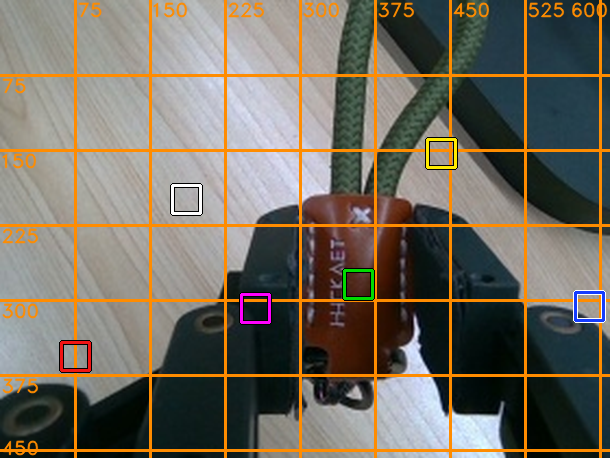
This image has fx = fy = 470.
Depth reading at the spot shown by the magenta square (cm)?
7.5 cm.
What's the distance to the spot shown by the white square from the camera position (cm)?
22.4 cm.
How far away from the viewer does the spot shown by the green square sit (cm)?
9.0 cm.
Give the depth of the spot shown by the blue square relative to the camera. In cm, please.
22.8 cm.
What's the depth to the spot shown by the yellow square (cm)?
24.2 cm.
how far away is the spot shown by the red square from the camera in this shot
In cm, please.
20.3 cm.
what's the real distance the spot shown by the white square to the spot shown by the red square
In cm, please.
8.2 cm.
